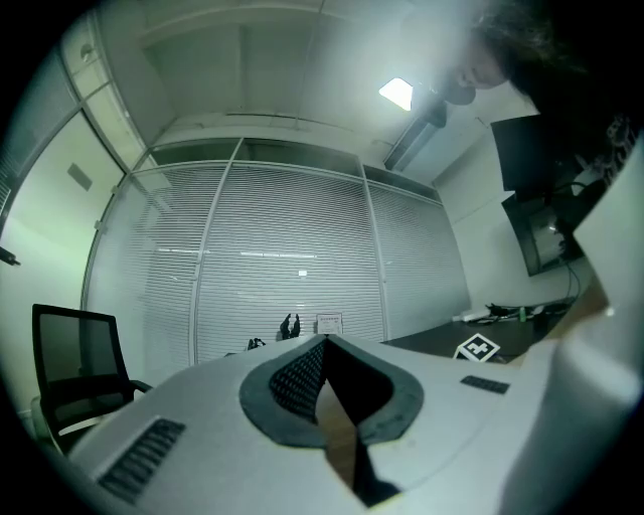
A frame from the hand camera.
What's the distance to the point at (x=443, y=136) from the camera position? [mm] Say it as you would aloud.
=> one thousand one hundred forty-two millimetres
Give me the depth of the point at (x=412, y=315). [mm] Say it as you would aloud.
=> one thousand one hundred twenty-seven millimetres
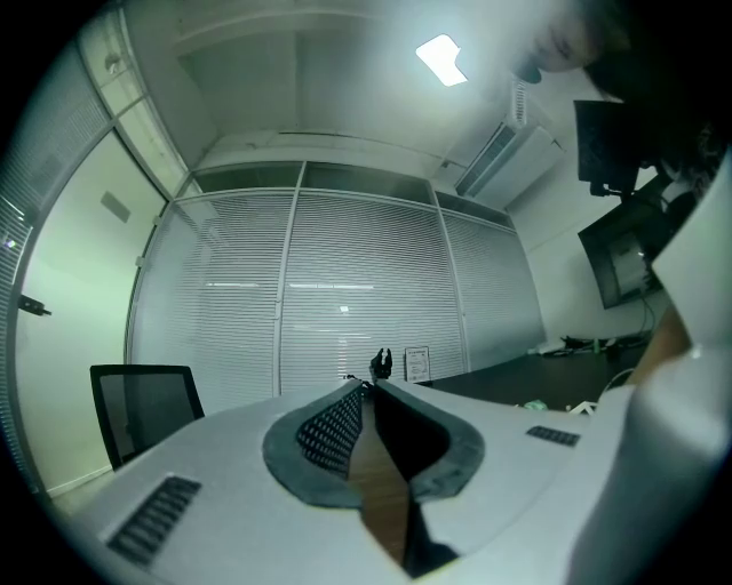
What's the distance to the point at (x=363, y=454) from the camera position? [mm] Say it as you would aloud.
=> three hundred forty-eight millimetres
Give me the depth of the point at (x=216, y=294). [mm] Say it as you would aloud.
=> nine hundred twenty-eight millimetres
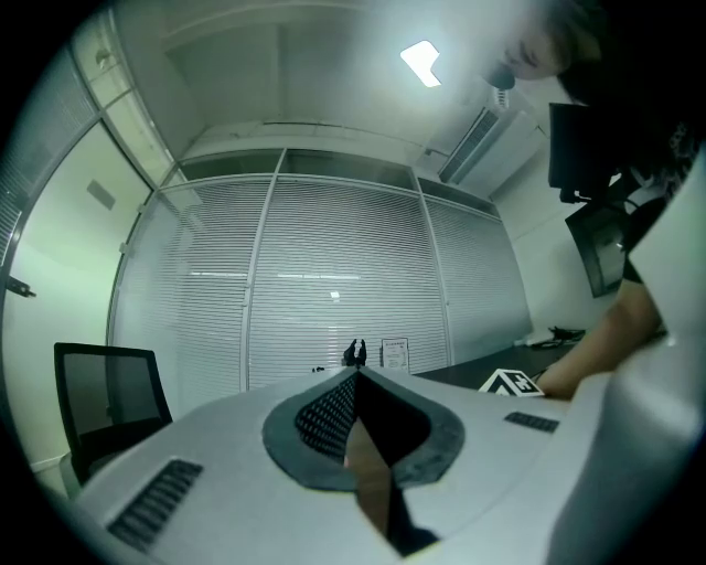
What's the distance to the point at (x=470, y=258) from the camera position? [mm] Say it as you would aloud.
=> one thousand three hundred forty-six millimetres
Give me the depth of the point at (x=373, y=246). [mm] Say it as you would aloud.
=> one thousand one hundred sixty millimetres
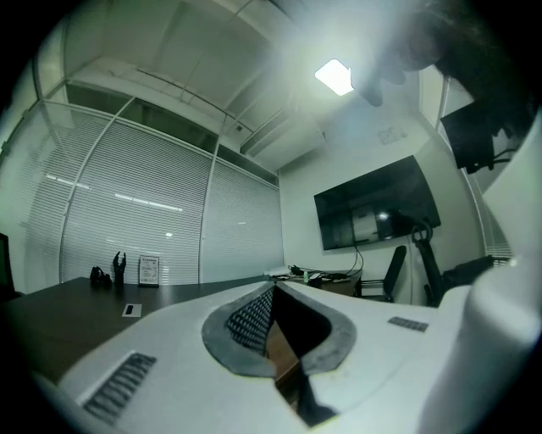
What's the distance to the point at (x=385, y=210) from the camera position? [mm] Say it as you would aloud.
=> one thousand twenty-eight millimetres
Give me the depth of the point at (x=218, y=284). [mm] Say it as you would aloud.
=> one thousand eighty-four millimetres
